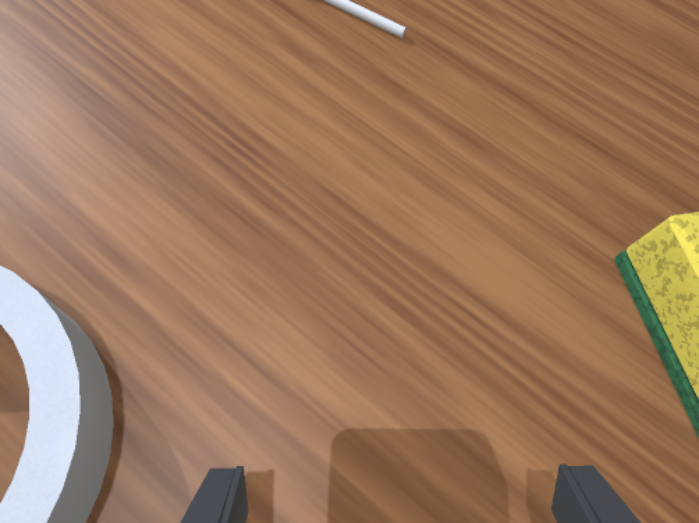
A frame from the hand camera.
Q1. So is the spot at pixel (538,210) further from the camera than 8 cm, would you say?
A1. yes

Q2. Which of the spot at pixel (77,10) and the spot at pixel (417,253) is at the greater distance from the camera?
A2. the spot at pixel (77,10)

Q3. Work out how far the spot at pixel (681,277) is from the camera's viewpoint. (Unit: centimeters) A rough figure will do.
A3. 15 cm

Q4. What is the distance between the camera and the spot at pixel (482,444)? (Unit: centimeters) A rough figure will do.
A4. 14 cm

Q5. Are the camera and the spot at pixel (507,288) separated by more than 10 cm?
A5. yes

